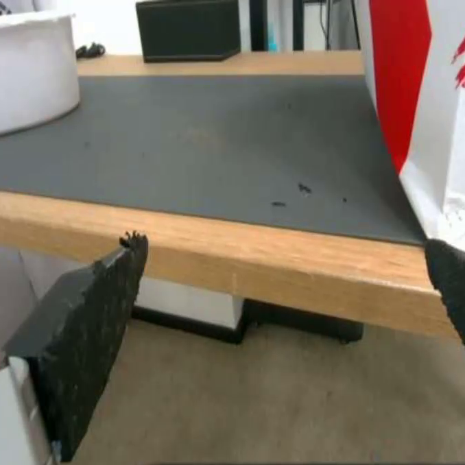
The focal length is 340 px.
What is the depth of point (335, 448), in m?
1.064
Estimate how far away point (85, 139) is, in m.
0.411
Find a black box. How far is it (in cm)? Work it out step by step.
Location: (180, 29)
Edge pixels: (139, 31), (239, 29)
Span in the image = sqrt((239 - 139)^2 + (31 - 29)^2) = 100 px
Actual span ≈ 22.9 cm
Depth = focal length * actual span / span in the image = 340 * 22.9 / 100 = 77.9 cm
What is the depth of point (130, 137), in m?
0.402
